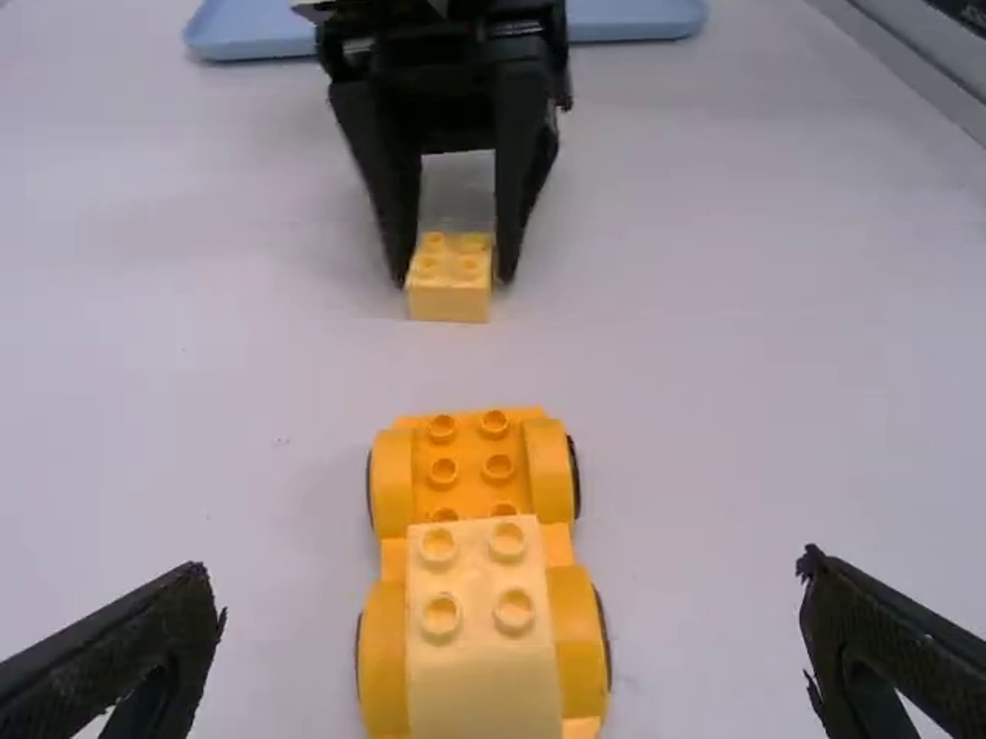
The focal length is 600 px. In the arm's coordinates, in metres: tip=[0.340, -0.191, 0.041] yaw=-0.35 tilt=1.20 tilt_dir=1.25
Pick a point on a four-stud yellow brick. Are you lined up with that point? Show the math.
Four-stud yellow brick: at (449, 297)
Spot straight below the gripper: (525, 672)
Gap right in the picture ≈ -0.028 m
Gap up in the picture ≈ 0.146 m
Picture right, in the arm's axes = (cos(yaw), sin(yaw)) = (cos(-0.35), sin(-0.35)) = (0.939, -0.343)
Picture up, in the arm's axes = (-sin(yaw), cos(yaw)) = (0.343, 0.939)
Move = gap right × picture right + gap up × picture up = -0.028 × (0.939, -0.343) + 0.146 × (0.343, 0.939) = (0.024, 0.147) m
Target = tip + move = (0.340, -0.191) + (0.024, 0.147) = (0.364, -0.044) m
Length of the move = √(0.024² + 0.147²) = 0.149 m
Lined up (within 0.02 m)? 0.149 ≥ 0.02, so no
